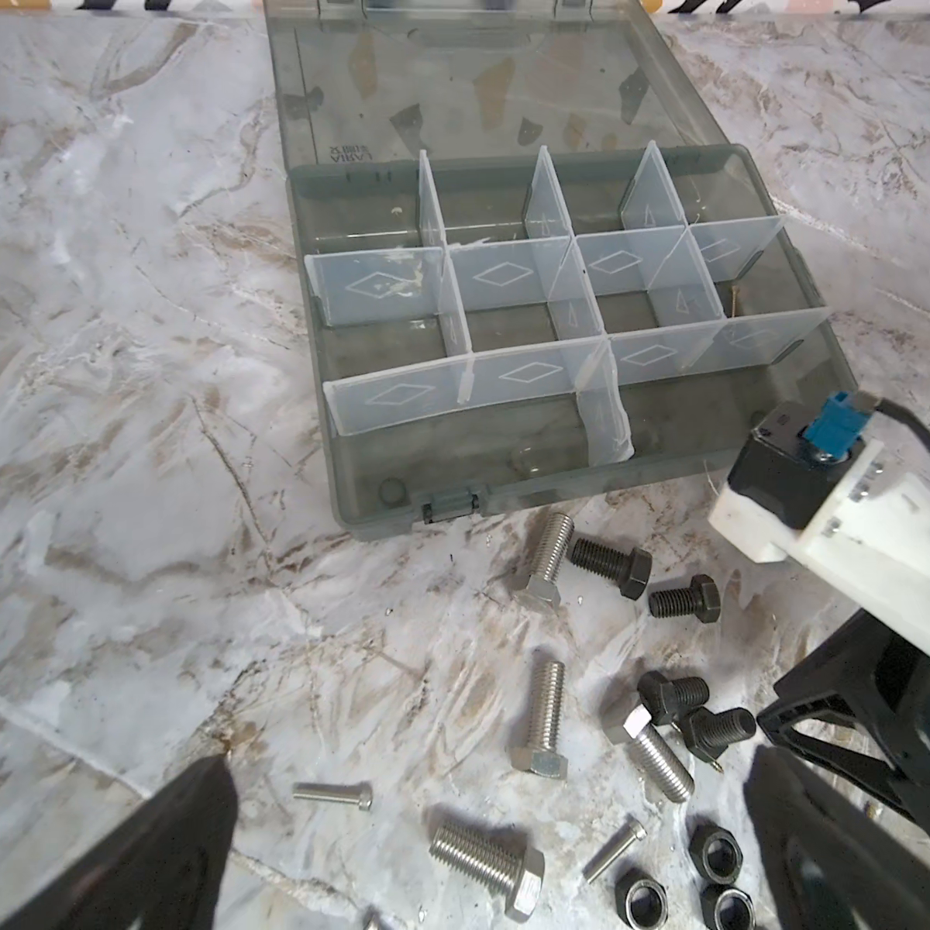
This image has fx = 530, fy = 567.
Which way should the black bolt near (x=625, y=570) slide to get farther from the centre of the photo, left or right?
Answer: right
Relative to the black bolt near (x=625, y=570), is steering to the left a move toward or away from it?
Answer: away from
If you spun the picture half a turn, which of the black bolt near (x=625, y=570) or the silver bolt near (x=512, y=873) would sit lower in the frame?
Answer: the black bolt
